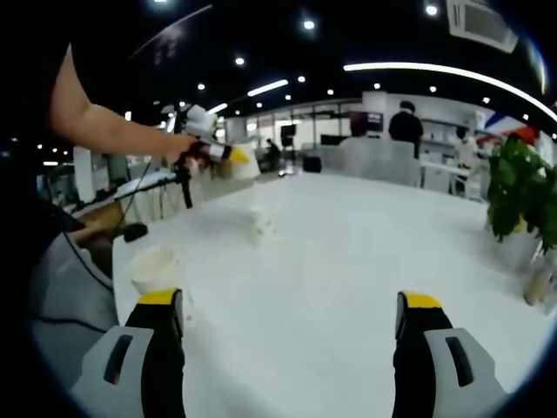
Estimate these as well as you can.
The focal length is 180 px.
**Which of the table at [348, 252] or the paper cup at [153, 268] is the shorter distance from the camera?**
paper cup

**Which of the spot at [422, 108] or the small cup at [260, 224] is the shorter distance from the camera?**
small cup at [260, 224]

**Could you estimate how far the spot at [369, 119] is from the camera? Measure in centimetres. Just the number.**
251.7

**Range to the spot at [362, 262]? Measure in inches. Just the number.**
12.8

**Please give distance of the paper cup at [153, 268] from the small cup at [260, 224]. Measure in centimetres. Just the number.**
23.5

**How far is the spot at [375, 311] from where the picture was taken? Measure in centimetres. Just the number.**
21.4

